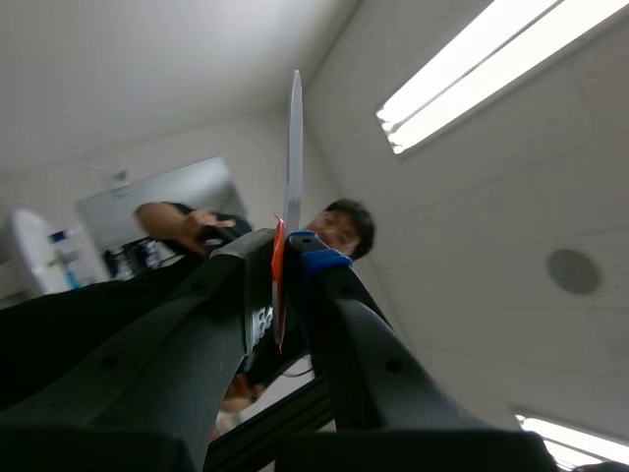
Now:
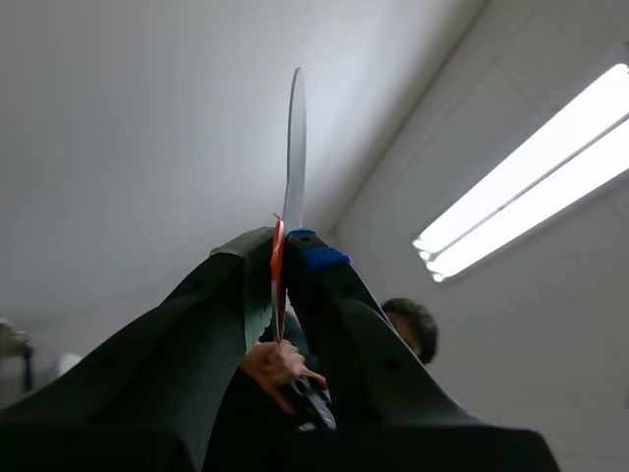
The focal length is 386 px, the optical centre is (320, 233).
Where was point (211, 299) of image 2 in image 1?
on the gripper
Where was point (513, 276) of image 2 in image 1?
[468, 146]
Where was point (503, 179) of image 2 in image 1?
[472, 40]
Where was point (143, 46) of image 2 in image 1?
out of view
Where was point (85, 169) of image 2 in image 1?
out of view
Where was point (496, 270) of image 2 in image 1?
[454, 141]
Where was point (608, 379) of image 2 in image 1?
[536, 241]
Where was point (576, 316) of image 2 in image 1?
[519, 184]
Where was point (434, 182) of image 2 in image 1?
[403, 44]
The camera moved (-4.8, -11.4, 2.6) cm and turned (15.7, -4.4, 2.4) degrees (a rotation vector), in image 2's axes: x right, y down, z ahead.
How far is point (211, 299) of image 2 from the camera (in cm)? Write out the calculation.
Match in image 1: it moves with the camera, so can't triangulate
Estimated depth ≈ 8.3 cm
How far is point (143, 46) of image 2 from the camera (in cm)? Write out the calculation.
Match in image 1: out of view, so can't triangulate
Estimated depth ≈ 89.4 cm
